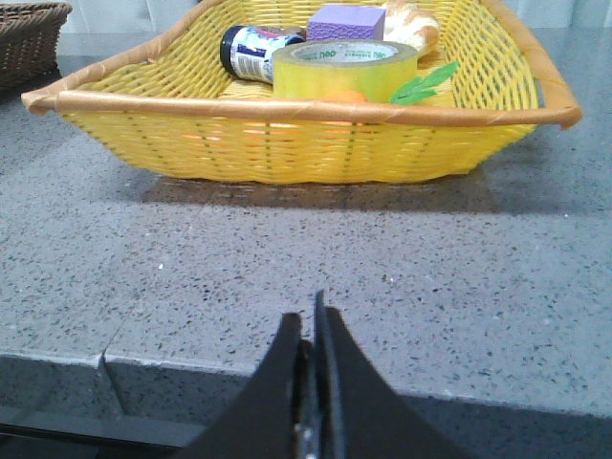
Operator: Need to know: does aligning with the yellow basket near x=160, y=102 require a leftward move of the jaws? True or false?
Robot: True.
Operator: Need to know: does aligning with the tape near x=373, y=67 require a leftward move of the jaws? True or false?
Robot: False.
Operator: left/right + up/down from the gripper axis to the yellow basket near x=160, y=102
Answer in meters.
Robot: 0.084 meters left, then 0.039 meters up.
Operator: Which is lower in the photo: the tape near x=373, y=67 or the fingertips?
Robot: The fingertips.
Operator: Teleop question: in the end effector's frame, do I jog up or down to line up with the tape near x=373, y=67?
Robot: Up.
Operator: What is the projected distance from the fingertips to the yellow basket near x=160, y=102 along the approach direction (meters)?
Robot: Around 0.170 meters.
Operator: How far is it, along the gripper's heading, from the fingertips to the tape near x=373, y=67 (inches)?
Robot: Around 9.6 inches.
